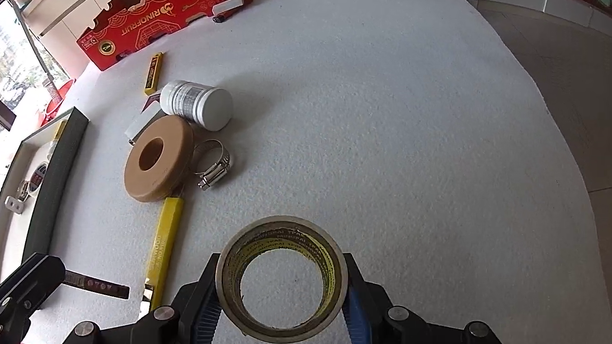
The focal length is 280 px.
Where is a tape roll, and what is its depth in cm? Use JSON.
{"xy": [265, 235], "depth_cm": 10.6}
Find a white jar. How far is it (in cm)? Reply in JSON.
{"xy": [202, 104], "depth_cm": 21.8}
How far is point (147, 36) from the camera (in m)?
0.393
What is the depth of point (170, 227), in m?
0.205
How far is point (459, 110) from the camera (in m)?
0.195
